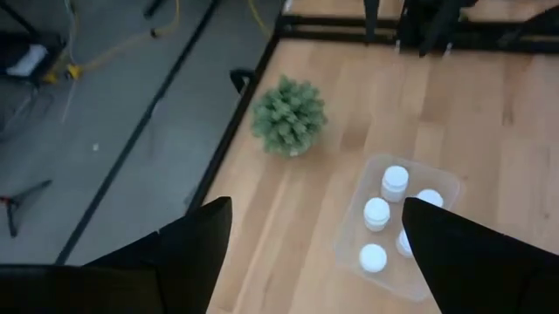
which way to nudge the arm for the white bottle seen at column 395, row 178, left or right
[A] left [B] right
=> [B] right
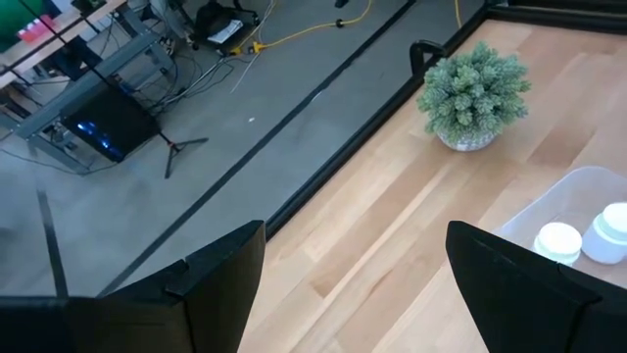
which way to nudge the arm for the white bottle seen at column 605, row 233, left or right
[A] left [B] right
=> [B] right
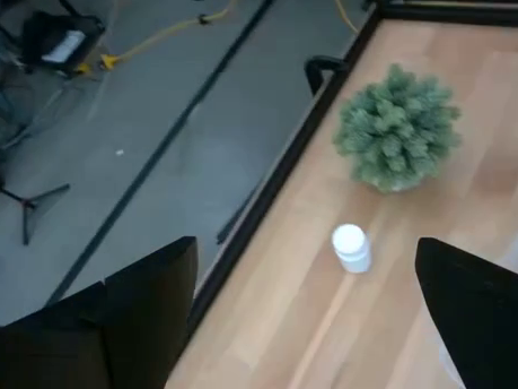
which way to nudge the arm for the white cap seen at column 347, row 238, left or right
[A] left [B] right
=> [B] right
